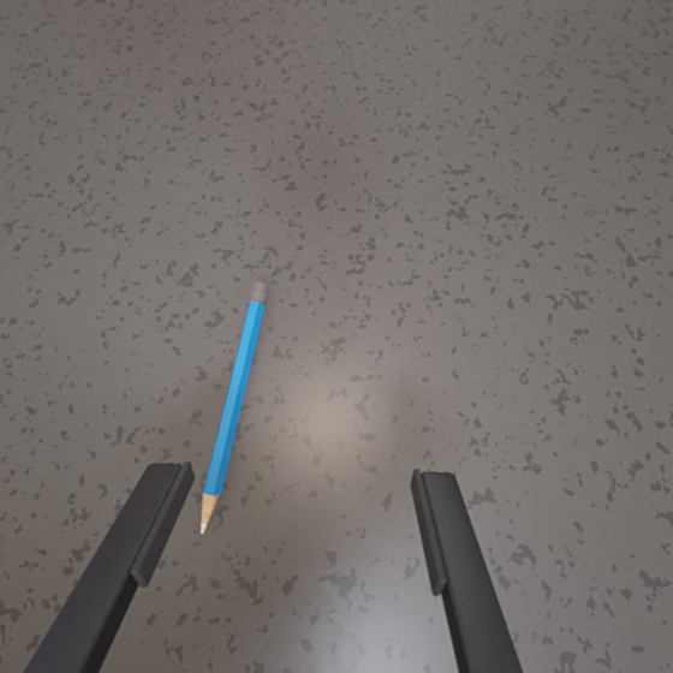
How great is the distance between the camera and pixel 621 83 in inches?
9.40

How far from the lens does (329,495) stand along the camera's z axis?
0.523ft

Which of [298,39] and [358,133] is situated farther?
[298,39]

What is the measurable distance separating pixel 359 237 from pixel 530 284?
110 mm

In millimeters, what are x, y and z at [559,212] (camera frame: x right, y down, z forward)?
(149, -83, 206)

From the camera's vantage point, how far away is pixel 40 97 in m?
0.25

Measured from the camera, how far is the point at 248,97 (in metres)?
0.24

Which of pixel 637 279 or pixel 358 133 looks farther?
pixel 358 133

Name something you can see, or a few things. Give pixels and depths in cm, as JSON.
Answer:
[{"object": "pencil", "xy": [233, 401], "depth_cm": 16.5}]

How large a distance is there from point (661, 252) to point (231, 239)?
0.905 ft

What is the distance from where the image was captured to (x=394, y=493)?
15.9 centimetres

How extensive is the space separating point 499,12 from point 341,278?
0.935 ft

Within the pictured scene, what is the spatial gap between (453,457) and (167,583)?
15.5 cm

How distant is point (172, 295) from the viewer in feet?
0.64

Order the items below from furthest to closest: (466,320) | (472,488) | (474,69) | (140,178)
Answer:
(474,69) > (140,178) > (466,320) > (472,488)

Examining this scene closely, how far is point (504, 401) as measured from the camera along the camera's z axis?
0.563ft

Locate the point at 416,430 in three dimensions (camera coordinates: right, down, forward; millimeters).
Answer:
(43, 51, 168)

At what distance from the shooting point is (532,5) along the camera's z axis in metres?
0.27
